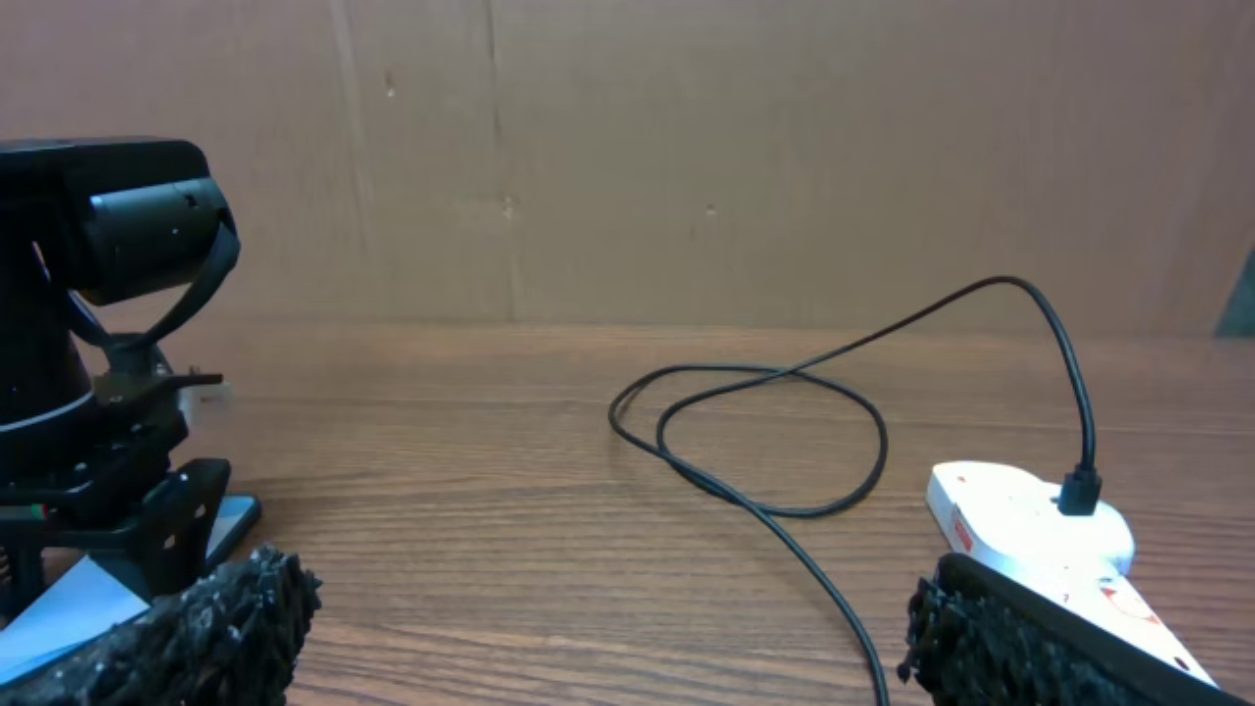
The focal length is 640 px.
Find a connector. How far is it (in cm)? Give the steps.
Pixel: (1083, 483)
Edges: (1075, 515), (1085, 467)
Size in the image = √((1085 − 1075)² + (515 − 467)²) = 49 px
Real size ≈ 2.2 cm
Distance = focal length × real size / size in the image = 640 × 2.2 / 49 = 28.7 cm
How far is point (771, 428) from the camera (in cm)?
45.9
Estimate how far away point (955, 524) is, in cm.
32.3
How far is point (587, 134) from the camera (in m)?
0.565
